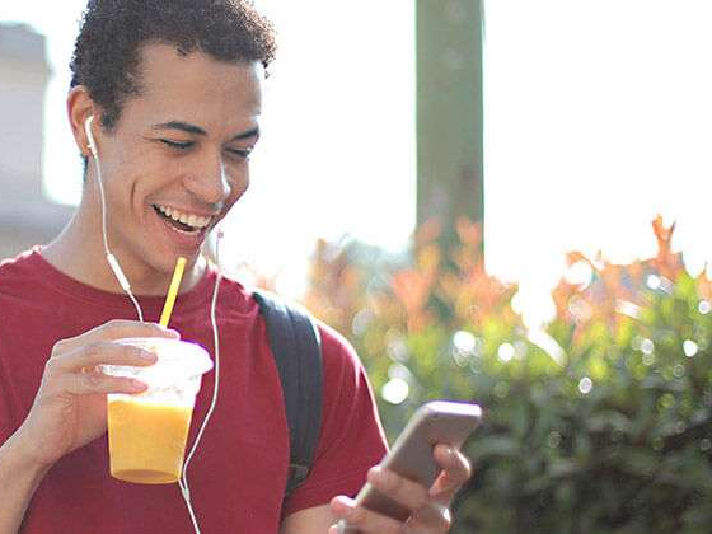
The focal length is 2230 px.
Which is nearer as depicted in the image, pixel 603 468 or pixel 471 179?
pixel 603 468

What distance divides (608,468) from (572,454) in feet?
0.53

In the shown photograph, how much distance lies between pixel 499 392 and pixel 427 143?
9.12ft

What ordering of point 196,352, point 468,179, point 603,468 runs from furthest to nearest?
point 468,179 → point 603,468 → point 196,352

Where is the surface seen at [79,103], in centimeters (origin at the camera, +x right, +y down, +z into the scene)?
(-36, -21, 289)

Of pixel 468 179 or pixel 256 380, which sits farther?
pixel 468 179

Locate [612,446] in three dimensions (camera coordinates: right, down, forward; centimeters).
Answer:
(61, 43, 538)

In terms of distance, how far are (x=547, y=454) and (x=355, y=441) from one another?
265cm

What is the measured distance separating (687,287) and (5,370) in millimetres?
2872

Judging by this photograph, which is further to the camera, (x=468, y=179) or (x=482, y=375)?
(x=468, y=179)

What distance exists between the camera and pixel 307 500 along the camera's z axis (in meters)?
2.88

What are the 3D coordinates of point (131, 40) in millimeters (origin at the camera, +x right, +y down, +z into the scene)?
(-287, -290, 2839)

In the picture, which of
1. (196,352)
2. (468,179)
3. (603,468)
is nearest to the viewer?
(196,352)

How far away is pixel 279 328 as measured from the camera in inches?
115

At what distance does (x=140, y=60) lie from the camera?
282 centimetres

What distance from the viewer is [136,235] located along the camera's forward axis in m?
2.79

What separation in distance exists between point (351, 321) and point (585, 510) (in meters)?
1.68

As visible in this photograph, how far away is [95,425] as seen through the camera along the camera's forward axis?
103 inches

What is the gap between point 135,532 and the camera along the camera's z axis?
272 centimetres

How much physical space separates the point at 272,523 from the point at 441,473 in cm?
28

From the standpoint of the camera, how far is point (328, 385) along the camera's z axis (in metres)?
2.94

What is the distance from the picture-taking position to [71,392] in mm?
2531

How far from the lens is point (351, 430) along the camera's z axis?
2.94 meters
